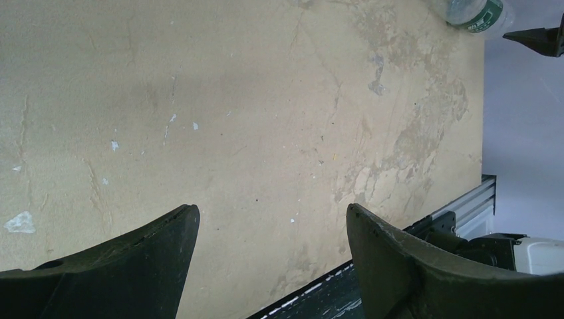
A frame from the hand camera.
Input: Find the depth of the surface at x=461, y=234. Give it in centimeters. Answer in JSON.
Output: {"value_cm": 60.9}
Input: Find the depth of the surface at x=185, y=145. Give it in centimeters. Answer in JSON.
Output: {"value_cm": 27.5}
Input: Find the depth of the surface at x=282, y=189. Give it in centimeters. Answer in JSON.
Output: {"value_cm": 34.5}
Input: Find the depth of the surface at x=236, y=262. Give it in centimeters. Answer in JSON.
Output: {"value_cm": 32.0}
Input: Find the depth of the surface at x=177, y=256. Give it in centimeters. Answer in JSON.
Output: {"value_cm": 11.9}
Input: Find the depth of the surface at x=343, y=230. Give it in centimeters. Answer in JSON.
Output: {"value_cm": 41.1}
